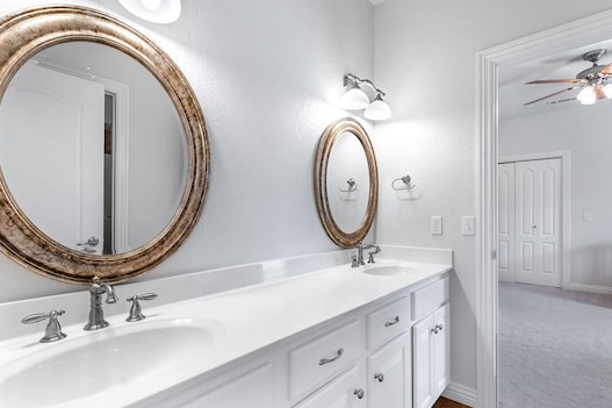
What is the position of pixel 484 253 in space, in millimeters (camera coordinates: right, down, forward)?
(1052, 296, 1795)

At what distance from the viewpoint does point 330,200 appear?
1.91 m

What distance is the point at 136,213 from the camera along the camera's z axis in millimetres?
1106

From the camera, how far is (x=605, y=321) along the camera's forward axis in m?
3.13

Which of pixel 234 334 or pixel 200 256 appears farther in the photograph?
pixel 200 256

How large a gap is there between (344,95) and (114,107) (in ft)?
4.23

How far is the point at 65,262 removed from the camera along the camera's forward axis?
0.93 metres

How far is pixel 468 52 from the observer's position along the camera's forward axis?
6.28 feet

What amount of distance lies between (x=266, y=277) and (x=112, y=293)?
0.70m

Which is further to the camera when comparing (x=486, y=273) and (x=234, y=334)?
(x=486, y=273)

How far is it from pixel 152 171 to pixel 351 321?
0.92 meters

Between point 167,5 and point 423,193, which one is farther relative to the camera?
point 423,193

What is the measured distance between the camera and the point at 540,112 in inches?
180

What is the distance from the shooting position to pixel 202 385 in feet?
2.21

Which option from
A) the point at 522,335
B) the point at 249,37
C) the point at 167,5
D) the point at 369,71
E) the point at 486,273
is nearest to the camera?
the point at 167,5

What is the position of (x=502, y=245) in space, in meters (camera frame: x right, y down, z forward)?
(3.21, 0.69, 5.00)

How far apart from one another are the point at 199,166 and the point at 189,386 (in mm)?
832

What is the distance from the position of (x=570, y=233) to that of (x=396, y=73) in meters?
4.09

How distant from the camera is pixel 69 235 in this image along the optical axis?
95 cm

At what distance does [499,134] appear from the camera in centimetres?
509

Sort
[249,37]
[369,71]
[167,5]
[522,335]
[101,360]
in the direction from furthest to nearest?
1. [522,335]
2. [369,71]
3. [249,37]
4. [167,5]
5. [101,360]

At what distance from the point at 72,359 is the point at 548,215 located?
5719mm

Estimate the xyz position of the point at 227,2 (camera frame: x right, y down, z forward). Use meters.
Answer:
(-0.35, -0.90, 1.41)
